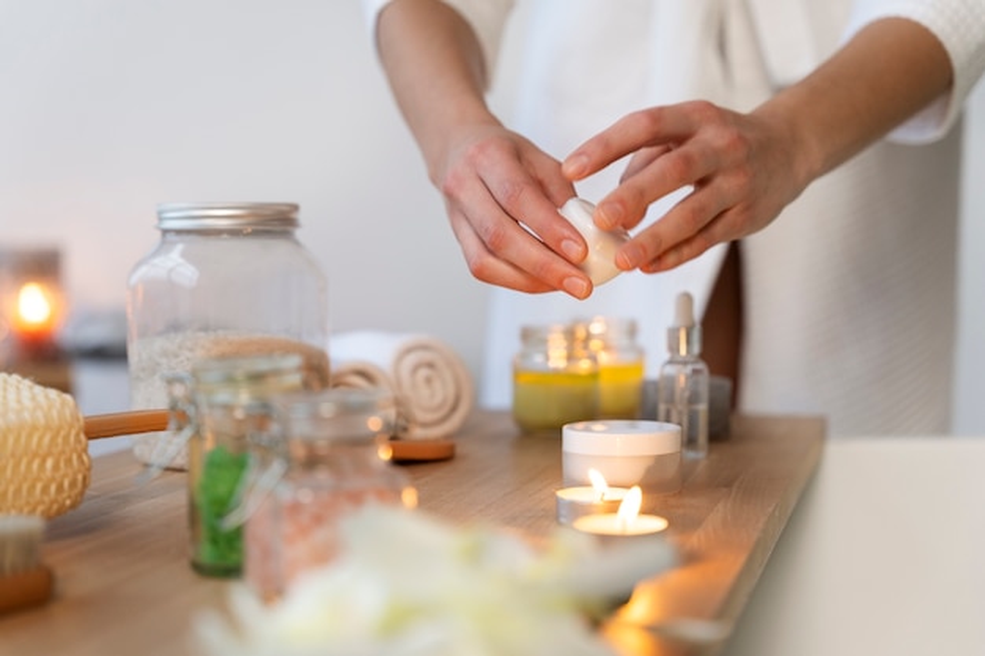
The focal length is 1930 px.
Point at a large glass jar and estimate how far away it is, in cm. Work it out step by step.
Pixel: (222, 298)
Opposite edges: (131, 379), (298, 222)
Apparent span = √((298 - 131)² + (379 - 222)²) = 229 px
Real span ≈ 12.7 cm
Distance from the camera = focal length · real span / apparent span = 1930 · 12.7 / 229 = 107.0 cm
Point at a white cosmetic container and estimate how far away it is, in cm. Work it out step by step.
Pixel: (623, 453)
Opposite edges: (562, 447), (680, 460)
Apparent span = √((680 - 562)² + (460 - 447)²) = 119 px
Real span ≈ 5.9 cm
Distance from the camera = focal length · real span / apparent span = 1930 · 5.9 / 119 = 95.7 cm
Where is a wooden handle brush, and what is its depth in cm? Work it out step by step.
Pixel: (162, 420)
Opposite edges: (87, 420), (452, 452)
Apparent span = √((452 - 87)² + (452 - 420)²) = 366 px
Real span ≈ 18.8 cm
Distance from the camera = focal length · real span / apparent span = 1930 · 18.8 / 366 = 99.1 cm
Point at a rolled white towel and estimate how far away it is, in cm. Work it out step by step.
Pixel: (408, 378)
Opposite edges: (331, 337), (469, 411)
Apparent span = √((469 - 331)² + (411 - 337)²) = 157 px
Real span ≈ 9.7 cm
Distance from the camera = focal length · real span / apparent span = 1930 · 9.7 / 157 = 119.2 cm
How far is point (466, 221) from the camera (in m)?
1.092
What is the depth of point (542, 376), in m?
1.178
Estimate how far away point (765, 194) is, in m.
1.090
